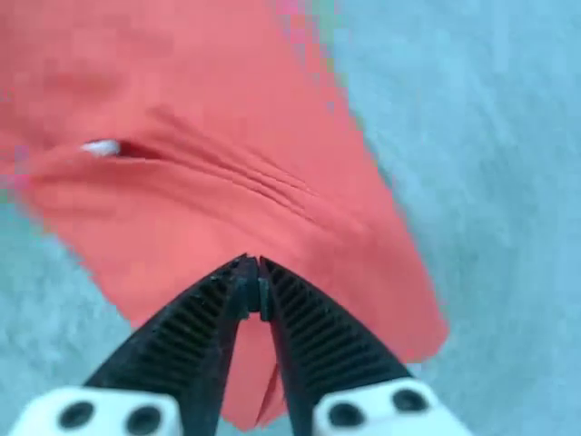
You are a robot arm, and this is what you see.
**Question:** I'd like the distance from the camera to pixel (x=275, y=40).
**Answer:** 16.7 cm.

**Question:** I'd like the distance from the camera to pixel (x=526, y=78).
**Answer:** 18.2 cm.

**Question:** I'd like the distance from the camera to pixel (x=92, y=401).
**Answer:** 7.5 cm.

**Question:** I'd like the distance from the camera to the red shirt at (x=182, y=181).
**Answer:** 17.8 cm.

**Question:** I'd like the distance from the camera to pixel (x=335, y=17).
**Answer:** 16.6 cm.

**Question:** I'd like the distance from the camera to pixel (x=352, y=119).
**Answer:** 17.8 cm.

